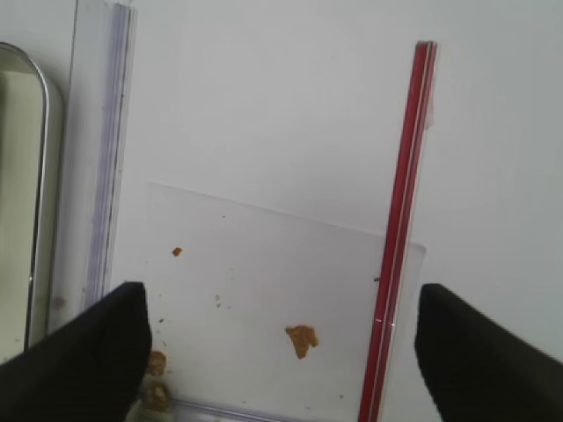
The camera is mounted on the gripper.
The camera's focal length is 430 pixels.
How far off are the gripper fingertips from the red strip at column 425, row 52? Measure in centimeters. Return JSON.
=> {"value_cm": 16.5}
